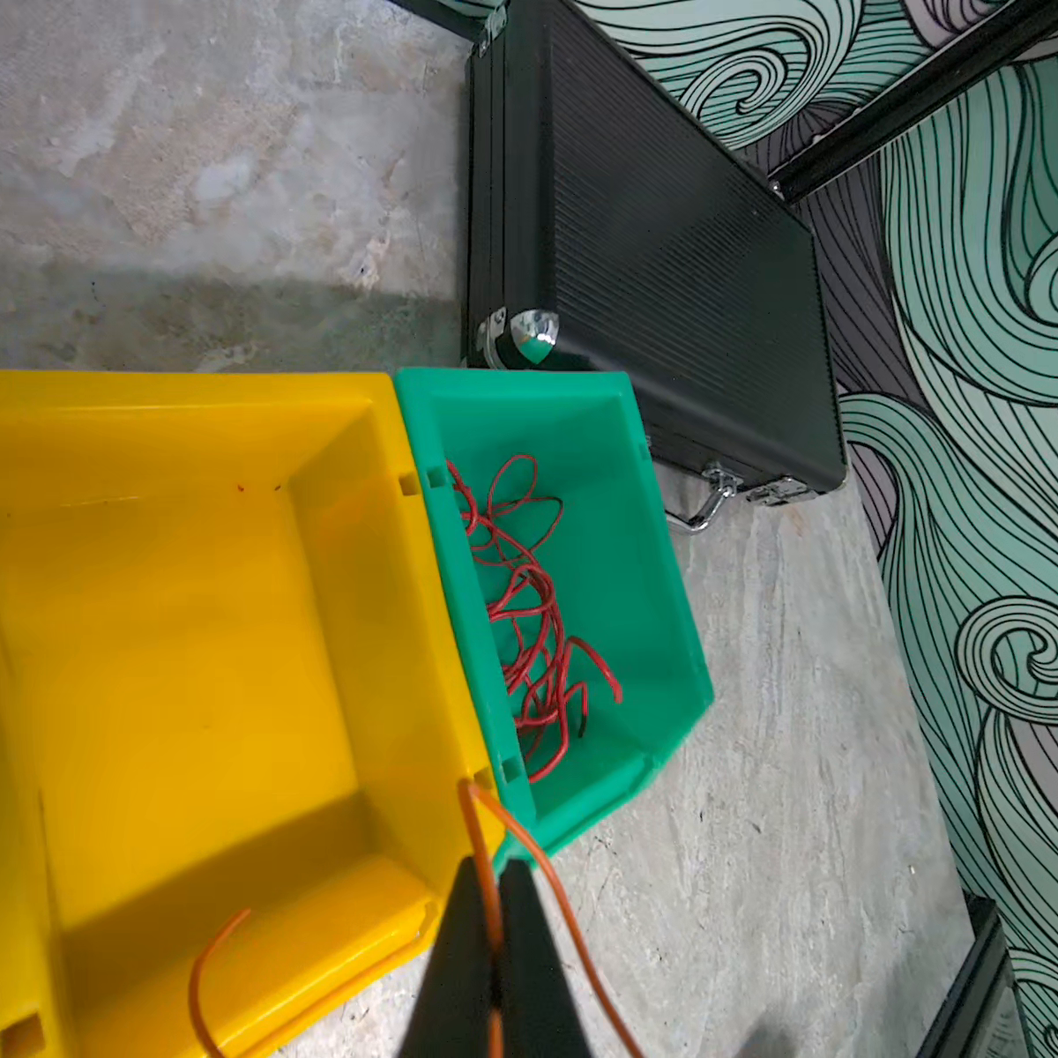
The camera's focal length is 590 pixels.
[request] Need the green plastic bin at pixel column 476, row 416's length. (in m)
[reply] 0.185
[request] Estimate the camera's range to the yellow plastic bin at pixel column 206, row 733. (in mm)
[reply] 206
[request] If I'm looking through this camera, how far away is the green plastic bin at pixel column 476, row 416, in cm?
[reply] 22.6
